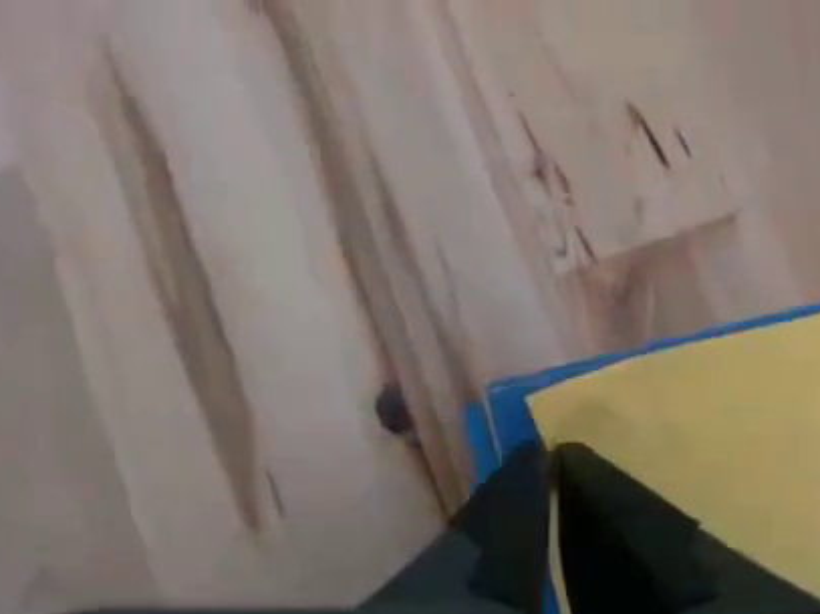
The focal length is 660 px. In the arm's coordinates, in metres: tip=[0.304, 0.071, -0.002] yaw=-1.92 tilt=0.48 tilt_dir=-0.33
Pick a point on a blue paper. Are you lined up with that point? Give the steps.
Blue paper: pixel (506, 419)
Where the gripper would land: (558, 473)
Offset right in the picture ≈ -0.009 m
Offset up in the picture ≈ 0.010 m
Picture right, in the arm's axes = (cos(yaw), sin(yaw)) = (cos(-1.92), sin(-1.92)) = (-0.342, -0.940)
Picture up, in the arm's axes = (-sin(yaw), cos(yaw)) = (0.940, -0.342)
Move = offset right × picture right + offset up × picture up = -0.009 × (-0.342, -0.940) + 0.010 × (0.940, -0.342) = (0.012, 0.005) m
New position = tip + move = (0.304, 0.071) + (0.012, 0.005) = (0.316, 0.076) m
Length of the move = √(0.012² + 0.005²) = 0.013 m
Lined up (within 0.02 m)? 0.013 < 0.02, so yes
